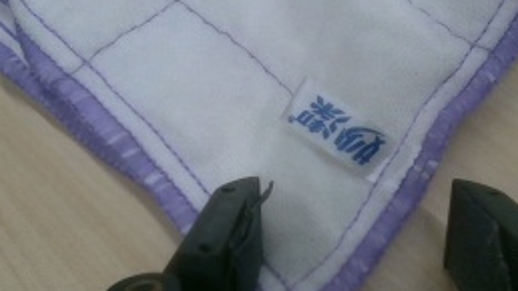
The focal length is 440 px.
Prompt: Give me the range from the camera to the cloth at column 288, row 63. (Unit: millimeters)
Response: Somewhere near 119 millimeters.

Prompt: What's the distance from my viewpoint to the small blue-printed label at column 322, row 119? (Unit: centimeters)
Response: I'd estimate 10.3 centimeters.

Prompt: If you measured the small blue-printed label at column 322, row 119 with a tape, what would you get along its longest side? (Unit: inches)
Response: Estimated 1.0 inches.

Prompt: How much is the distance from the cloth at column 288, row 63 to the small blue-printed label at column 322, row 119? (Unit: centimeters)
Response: I'd say 2.5 centimeters.

